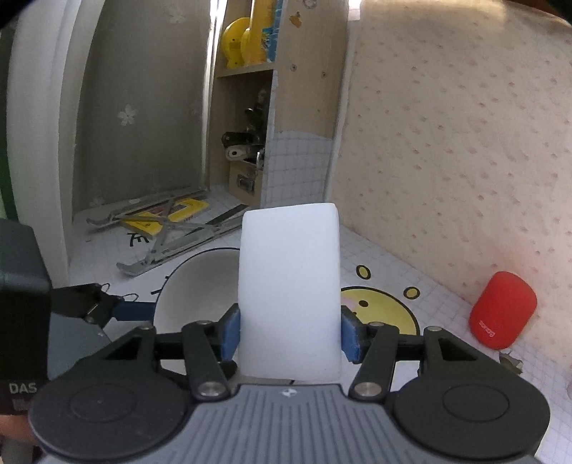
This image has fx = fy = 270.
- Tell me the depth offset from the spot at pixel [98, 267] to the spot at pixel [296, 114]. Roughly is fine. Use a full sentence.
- Relative to the spot at pixel [98, 267], the spot at pixel [296, 114] is further back by 84mm.
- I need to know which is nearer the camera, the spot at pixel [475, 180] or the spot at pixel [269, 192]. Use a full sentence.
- In this photo, of the spot at pixel [475, 180] and the spot at pixel [269, 192], the one closer to the camera is the spot at pixel [475, 180].
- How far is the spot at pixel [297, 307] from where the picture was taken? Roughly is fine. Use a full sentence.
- Seen from the camera, the spot at pixel [297, 307] lies at a depth of 127mm.
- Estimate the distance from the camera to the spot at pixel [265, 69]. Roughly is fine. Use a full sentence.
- Looking through the camera, the spot at pixel [265, 69] is about 330mm away.
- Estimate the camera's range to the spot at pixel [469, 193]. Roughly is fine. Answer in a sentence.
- The distance from the camera to the spot at pixel [469, 193] comes out to 288mm.
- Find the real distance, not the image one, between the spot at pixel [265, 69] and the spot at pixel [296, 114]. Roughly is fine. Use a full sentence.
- Taking depth into account, the spot at pixel [265, 69] and the spot at pixel [296, 114] are 87mm apart.
